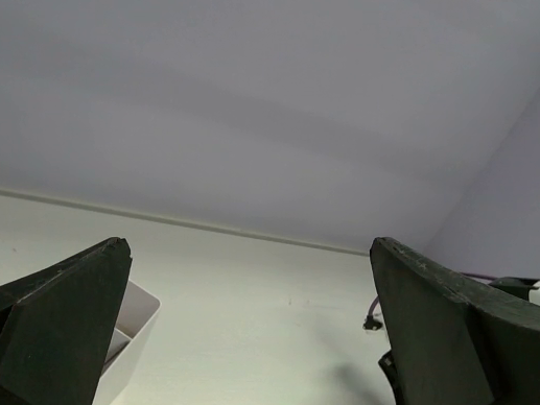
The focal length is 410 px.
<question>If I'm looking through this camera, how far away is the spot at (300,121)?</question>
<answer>83.3 cm</answer>
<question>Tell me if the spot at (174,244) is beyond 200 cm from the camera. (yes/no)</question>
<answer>no</answer>
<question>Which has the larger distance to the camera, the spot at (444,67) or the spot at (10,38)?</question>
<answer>the spot at (444,67)</answer>
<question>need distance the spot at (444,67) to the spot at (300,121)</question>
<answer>33.1 cm</answer>
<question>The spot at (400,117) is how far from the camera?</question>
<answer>89.9 cm</answer>
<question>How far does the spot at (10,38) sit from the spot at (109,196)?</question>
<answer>31.5 cm</answer>
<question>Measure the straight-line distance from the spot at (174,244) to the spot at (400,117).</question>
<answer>55.2 cm</answer>
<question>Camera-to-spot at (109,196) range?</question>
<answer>80.0 cm</answer>
